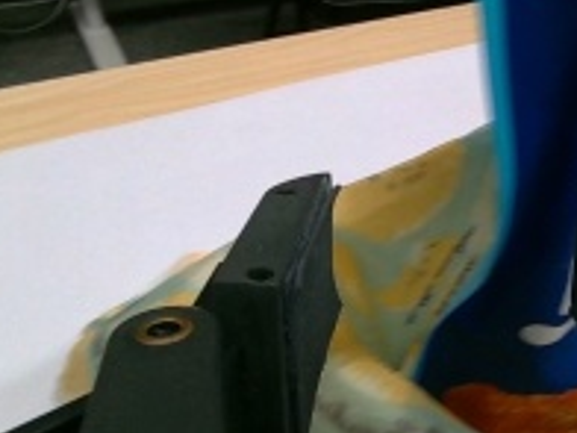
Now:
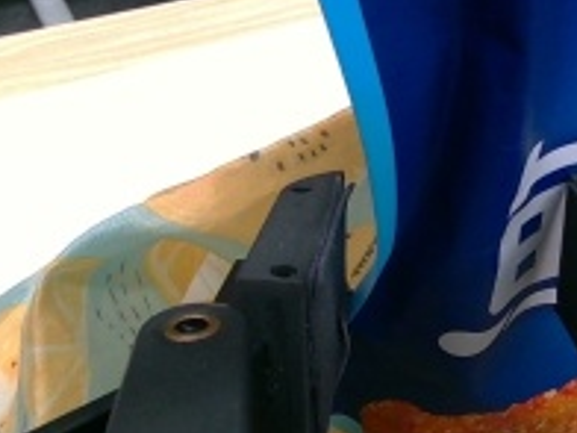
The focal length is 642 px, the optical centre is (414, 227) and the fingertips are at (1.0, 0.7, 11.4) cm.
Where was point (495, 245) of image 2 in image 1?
[569, 261]
